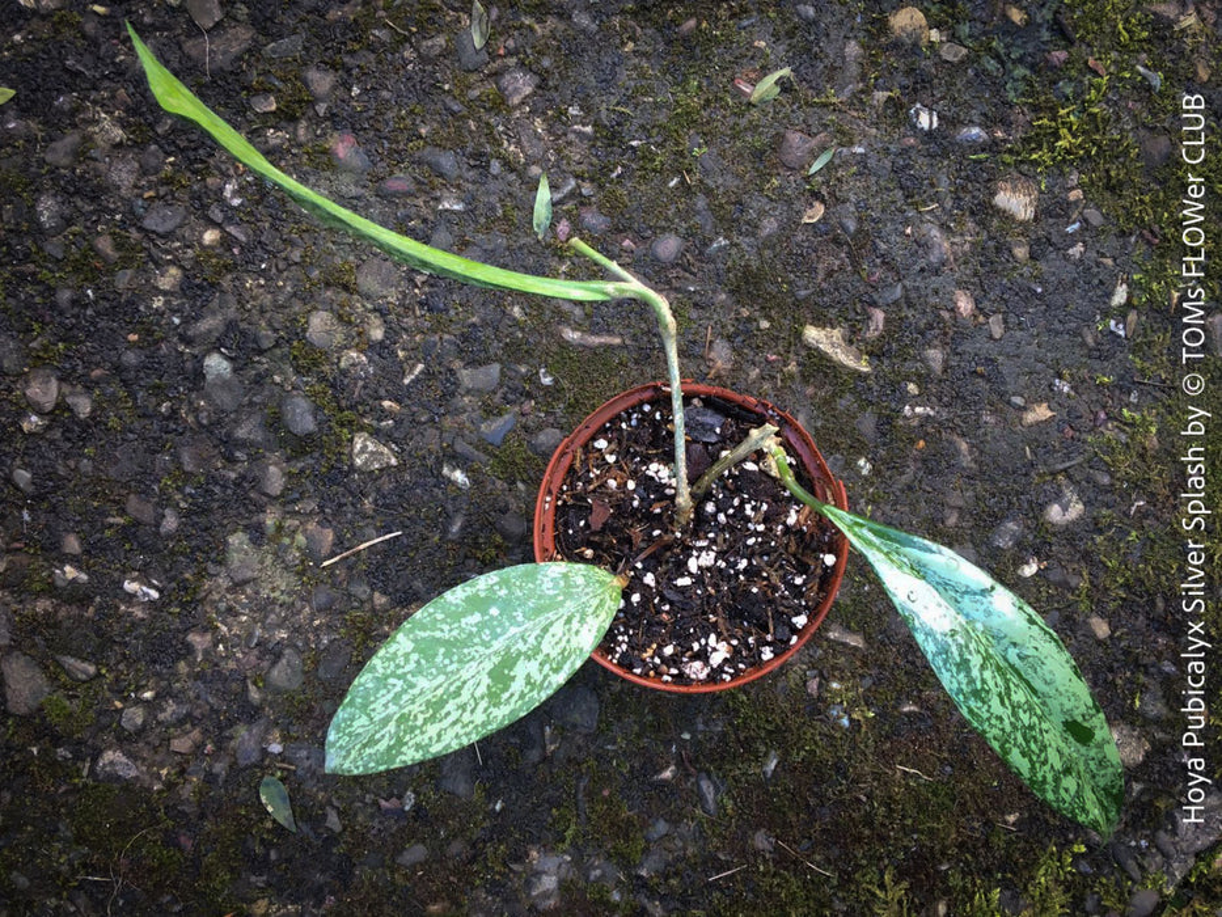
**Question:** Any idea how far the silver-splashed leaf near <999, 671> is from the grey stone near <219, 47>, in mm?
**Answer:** roughly 349 mm

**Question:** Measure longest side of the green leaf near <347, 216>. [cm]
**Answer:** roughly 12.7 cm

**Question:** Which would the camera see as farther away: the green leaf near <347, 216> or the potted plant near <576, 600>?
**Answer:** the potted plant

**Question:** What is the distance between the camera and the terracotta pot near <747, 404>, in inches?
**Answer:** roughly 15.3 in

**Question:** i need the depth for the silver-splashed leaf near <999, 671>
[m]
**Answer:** roughly 0.315 m

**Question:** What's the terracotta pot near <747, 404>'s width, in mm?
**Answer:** roughly 101 mm

